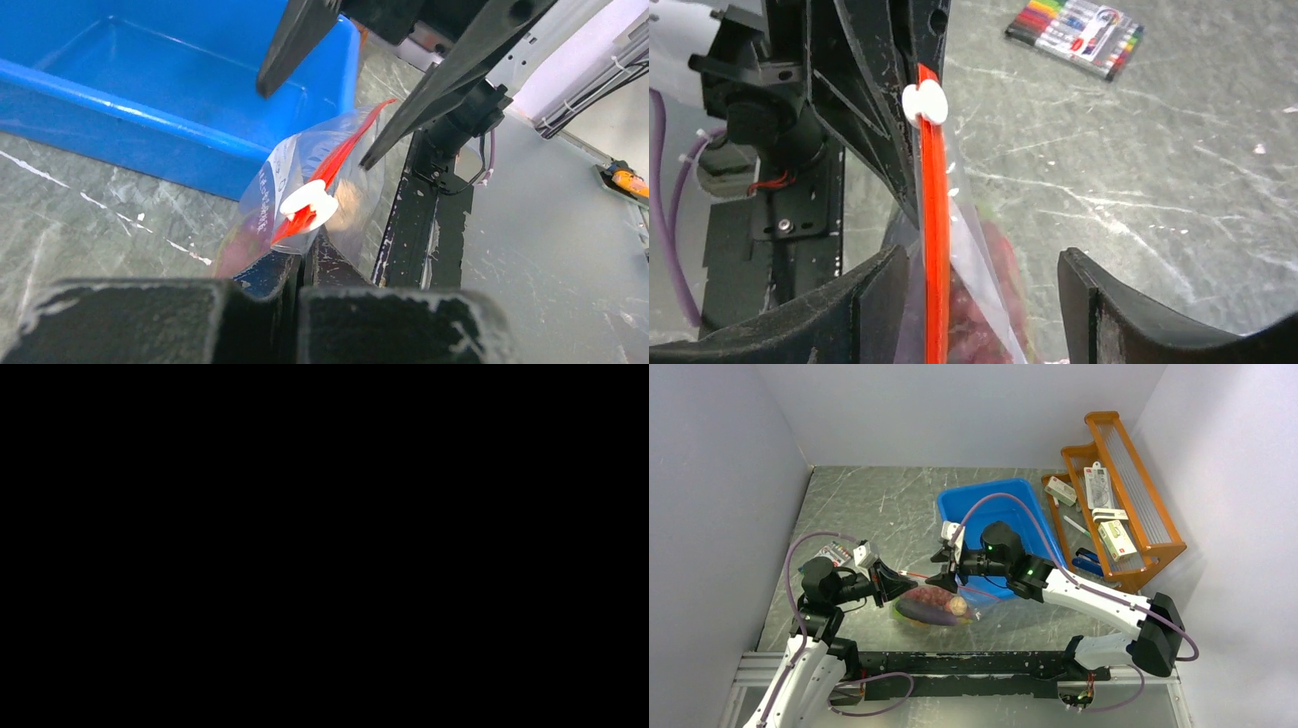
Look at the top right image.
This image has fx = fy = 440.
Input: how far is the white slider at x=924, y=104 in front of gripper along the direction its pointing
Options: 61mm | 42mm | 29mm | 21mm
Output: 42mm
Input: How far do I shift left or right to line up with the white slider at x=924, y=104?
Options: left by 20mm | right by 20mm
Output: left by 20mm
